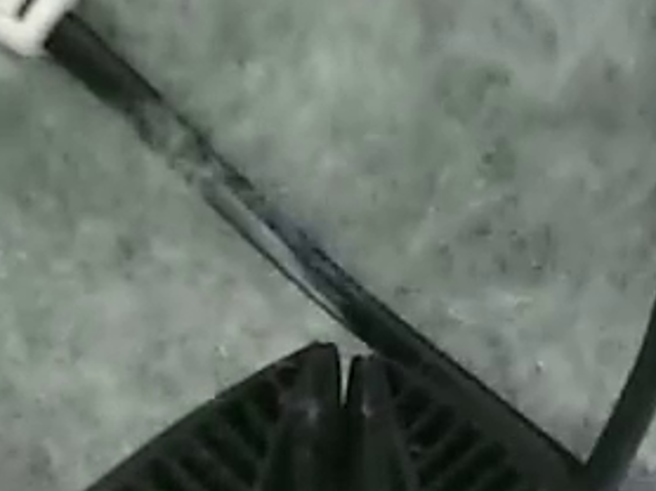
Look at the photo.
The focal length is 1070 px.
1. Which is the closer of the two, point (244, 402) or point (171, 357)?
[A] point (244, 402)
[B] point (171, 357)
A
2. What is the depth value of point (440, 260)?
[A] 3.6 inches
[B] 5.6 inches
B
3. how far between point (437, 374) and point (300, 164)
[A] 1.3 inches
[B] 0.6 inches
A
4. Depth of point (348, 93) from the viewer?
[A] 11.3 inches
[B] 23.5 inches
[C] 48.9 inches
[D] 5.4 inches
D
5. Point (300, 164) is less than 8.5 inches from camera, true?
[A] Yes
[B] No
A
6. Estimate depth: point (437, 374).
[A] 5.6 inches
[B] 8.6 inches
[C] 13.1 inches
A
